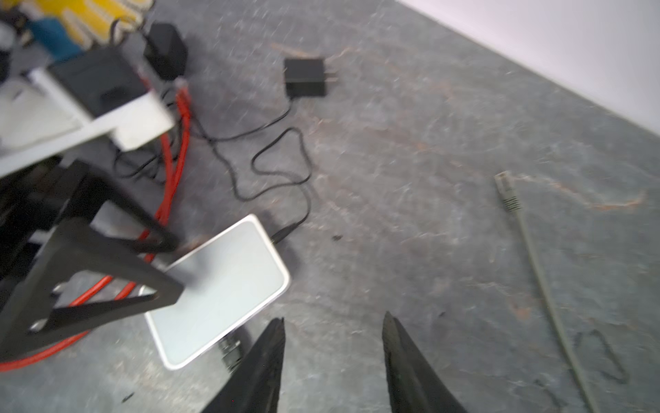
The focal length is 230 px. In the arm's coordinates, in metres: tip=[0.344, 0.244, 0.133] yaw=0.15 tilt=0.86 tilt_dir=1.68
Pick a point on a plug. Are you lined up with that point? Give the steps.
Plug: at (166, 50)
Spot straight below the gripper: (324, 315)
Offset right in the image ≈ -0.178 m
Offset up in the image ≈ 0.250 m
Image right, in the arm's axes = (cos(yaw), sin(yaw)) = (cos(0.15), sin(0.15)) = (0.989, 0.149)
Image up, in the arm's axes = (-sin(yaw), cos(yaw)) = (-0.149, 0.989)
Move = offset right × image right + offset up × image up = -0.178 × (0.989, 0.149) + 0.250 × (-0.149, 0.989) = (-0.213, 0.221) m
Target = tip + move = (0.344, 0.244) + (-0.213, 0.221) = (0.131, 0.465) m
Length of the move = √((-0.213)² + 0.221²) = 0.307 m
Lined up (within 0.02 m)? 0.307 ≥ 0.02, so no
